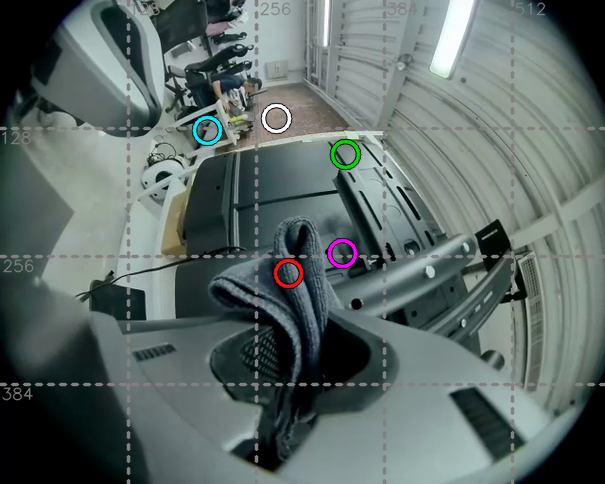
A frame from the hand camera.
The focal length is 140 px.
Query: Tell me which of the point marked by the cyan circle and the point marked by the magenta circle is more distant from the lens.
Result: the point marked by the cyan circle
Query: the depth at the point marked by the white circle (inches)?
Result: approx. 83.4 inches
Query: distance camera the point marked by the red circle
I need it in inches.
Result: approx. 2.5 inches
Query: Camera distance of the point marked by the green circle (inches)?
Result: approx. 16.7 inches
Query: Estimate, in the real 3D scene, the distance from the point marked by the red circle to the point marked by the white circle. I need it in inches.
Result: approx. 120.1 inches
